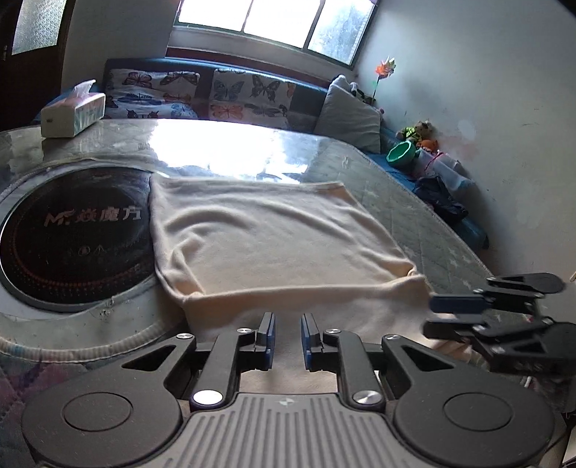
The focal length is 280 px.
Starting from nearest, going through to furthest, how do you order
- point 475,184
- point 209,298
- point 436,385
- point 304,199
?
point 436,385 < point 209,298 < point 304,199 < point 475,184

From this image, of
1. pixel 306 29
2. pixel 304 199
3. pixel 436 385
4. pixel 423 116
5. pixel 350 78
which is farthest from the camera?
pixel 350 78

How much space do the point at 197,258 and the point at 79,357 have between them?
0.128m

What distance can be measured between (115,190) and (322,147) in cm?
48.0

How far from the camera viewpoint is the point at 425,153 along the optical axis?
184.4 cm

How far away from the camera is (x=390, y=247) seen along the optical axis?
0.328m

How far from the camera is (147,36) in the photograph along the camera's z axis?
4.329ft

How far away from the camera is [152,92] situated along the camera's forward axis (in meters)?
1.380

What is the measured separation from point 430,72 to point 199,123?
2421 mm

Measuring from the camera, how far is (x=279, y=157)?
19.03 inches

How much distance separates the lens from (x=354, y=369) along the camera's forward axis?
72 millimetres

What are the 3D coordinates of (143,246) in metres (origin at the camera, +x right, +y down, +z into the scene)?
(-0.131, 0.010, 0.225)

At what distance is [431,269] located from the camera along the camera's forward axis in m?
0.342

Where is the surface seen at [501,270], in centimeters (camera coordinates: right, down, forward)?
(158.0, 24.0, 155.4)

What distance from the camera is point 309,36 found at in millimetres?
2403

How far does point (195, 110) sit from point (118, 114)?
1.761 ft

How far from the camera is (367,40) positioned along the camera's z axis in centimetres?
254.7

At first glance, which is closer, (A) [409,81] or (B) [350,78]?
(A) [409,81]

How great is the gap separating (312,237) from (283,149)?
0.287m

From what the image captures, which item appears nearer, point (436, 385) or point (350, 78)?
point (436, 385)

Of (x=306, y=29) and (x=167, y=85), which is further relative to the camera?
(x=306, y=29)

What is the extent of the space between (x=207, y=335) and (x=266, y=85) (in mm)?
1935

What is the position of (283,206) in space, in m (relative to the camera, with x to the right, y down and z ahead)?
(-0.005, -0.033, 0.328)
